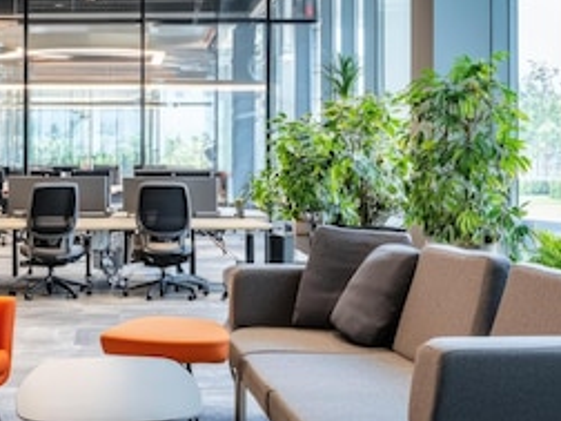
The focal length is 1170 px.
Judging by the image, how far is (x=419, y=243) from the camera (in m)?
8.17

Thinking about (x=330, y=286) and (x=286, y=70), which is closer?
(x=330, y=286)

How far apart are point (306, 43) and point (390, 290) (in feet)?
32.9

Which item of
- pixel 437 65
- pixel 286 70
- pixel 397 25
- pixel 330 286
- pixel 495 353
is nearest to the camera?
pixel 495 353

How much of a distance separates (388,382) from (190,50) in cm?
1135

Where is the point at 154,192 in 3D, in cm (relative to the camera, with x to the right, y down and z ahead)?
(-108, -15, 1003)

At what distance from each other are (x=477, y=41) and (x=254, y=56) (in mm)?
6938

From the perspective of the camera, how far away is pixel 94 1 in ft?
49.2

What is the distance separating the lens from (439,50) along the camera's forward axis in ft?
26.4

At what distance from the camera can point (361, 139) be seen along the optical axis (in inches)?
327

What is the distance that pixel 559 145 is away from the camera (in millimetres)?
6763

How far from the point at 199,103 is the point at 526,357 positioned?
41.2 ft

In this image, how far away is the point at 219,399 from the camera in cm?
584

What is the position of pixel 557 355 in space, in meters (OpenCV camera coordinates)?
(0.73, 0.39, 3.21)

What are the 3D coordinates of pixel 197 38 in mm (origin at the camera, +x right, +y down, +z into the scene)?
(-1064, -2170, 14994)

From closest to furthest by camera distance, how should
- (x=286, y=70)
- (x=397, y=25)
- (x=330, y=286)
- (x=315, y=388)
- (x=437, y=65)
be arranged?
(x=315, y=388) < (x=330, y=286) < (x=437, y=65) < (x=397, y=25) < (x=286, y=70)

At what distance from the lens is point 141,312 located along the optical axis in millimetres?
9271

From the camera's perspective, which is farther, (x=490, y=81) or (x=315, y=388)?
(x=490, y=81)

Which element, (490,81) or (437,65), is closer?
(490,81)

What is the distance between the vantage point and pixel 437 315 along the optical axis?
450cm

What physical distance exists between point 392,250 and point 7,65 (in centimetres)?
1066

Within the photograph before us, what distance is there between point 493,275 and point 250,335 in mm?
1327

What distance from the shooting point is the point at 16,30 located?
47.9 ft
